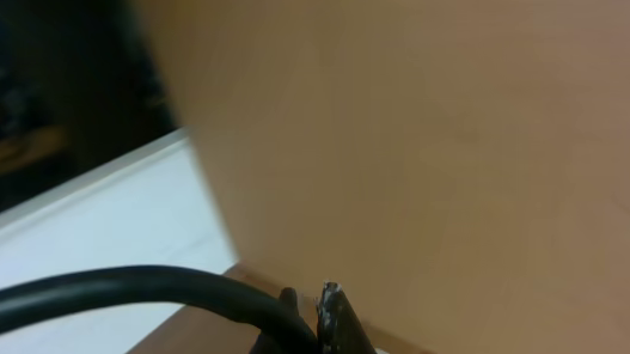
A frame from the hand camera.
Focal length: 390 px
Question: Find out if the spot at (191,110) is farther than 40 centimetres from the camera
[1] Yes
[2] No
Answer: [1] Yes

